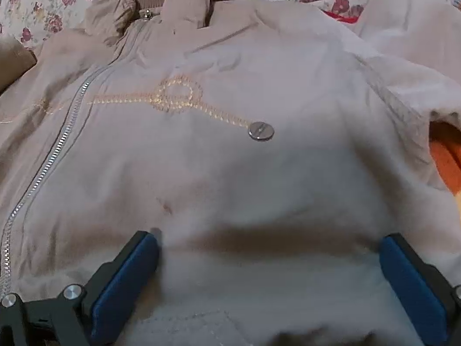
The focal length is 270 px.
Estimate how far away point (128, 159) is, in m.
0.131
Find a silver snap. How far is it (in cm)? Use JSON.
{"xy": [261, 131], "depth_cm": 15.1}
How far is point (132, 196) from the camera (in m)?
0.112
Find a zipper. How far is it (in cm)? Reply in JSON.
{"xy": [41, 175], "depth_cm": 12.1}
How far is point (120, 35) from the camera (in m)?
0.247
